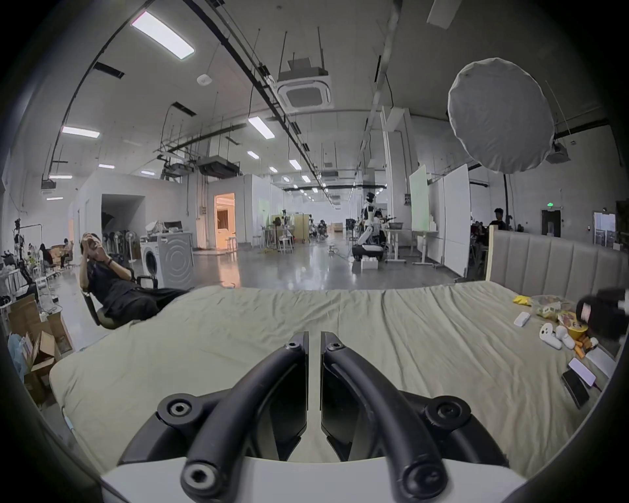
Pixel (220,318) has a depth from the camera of 0.694 m.
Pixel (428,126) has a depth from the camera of 5.103 m.
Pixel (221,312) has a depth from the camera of 0.748 m.
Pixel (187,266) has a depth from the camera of 2.246 m.
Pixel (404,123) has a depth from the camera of 5.008 m.
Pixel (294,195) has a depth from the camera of 7.537 m.
